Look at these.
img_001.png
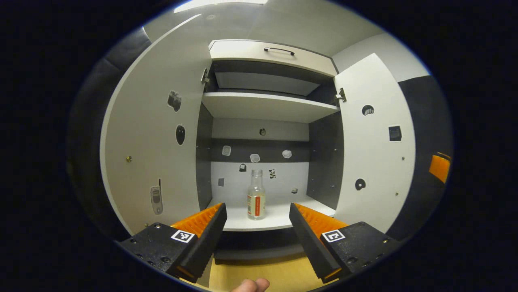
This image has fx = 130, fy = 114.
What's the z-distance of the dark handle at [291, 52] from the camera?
approx. 34 cm
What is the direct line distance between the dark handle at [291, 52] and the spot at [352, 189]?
approx. 56 cm
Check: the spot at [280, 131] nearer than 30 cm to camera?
no
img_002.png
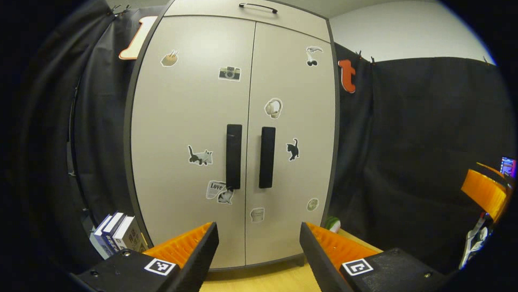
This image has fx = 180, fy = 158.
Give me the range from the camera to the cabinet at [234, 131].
approx. 32 cm
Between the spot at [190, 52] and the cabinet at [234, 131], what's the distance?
approx. 23 cm
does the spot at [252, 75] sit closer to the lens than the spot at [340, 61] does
yes
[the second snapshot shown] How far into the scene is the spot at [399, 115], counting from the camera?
approx. 81 cm
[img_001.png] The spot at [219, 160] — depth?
approx. 55 cm
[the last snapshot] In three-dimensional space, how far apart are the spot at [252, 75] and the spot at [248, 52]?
approx. 7 cm
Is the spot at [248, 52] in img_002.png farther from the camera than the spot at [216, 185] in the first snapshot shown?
no
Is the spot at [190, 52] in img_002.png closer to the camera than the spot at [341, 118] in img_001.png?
yes
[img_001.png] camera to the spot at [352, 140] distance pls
approx. 32 cm
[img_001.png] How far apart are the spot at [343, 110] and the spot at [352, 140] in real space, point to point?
approx. 13 cm
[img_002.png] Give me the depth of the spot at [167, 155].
approx. 31 cm
